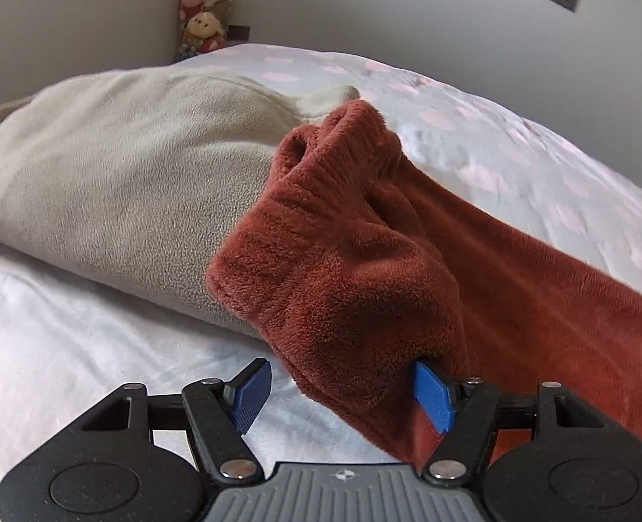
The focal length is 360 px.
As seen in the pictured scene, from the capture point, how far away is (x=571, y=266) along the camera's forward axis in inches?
10.23

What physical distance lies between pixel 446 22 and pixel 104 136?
1.56 metres

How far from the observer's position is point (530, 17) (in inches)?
43.11

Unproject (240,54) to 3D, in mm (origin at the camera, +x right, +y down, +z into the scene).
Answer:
(-200, -502, 751)

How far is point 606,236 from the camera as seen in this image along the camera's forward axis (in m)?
0.43

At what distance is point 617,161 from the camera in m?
1.27

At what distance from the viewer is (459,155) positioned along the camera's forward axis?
0.48m

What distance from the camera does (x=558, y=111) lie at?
128.8 centimetres

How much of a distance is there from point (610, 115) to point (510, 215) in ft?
4.97

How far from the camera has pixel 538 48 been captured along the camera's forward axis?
1.16 m

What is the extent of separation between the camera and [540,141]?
690mm

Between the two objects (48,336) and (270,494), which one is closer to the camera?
(270,494)

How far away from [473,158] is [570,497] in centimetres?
52.7

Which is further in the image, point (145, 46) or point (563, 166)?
point (145, 46)

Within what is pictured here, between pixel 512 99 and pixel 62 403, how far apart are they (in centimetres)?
177.5

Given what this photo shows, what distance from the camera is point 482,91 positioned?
4.533 ft

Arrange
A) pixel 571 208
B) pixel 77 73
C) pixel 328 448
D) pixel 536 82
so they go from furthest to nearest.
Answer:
1. pixel 536 82
2. pixel 77 73
3. pixel 571 208
4. pixel 328 448

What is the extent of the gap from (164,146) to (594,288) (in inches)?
15.06

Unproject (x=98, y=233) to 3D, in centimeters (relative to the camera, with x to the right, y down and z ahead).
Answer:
(-15.2, -2.1, 21.0)

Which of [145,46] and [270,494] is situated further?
[145,46]

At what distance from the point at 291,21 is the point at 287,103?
59.12 inches

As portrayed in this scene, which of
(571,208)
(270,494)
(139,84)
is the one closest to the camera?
(270,494)

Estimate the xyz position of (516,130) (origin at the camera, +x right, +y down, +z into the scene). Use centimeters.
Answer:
(43.9, -30.4, 69.0)
